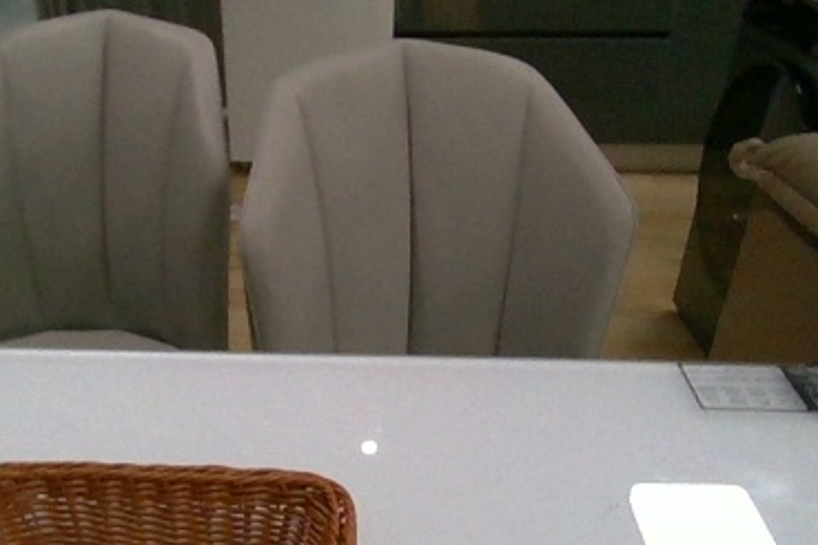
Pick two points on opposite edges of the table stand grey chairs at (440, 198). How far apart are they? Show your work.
Real size ≈ 41.3 cm
Edges: (245, 195), (630, 201)
Size in pixels = sqrt((630 - 245)^2 + (201 - 195)^2) = 385 px
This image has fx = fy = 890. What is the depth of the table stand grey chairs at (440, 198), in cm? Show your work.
Depth = focal length * real size / size in pixels = 890 * 41.3 / 385 = 95.5 cm
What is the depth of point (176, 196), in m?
1.080
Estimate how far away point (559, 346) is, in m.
1.014
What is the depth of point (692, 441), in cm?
72.9
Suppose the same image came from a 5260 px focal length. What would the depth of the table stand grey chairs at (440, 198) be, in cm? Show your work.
Depth = focal length * real size / size in pixels = 5260 * 41.3 / 385 = 564.3 cm
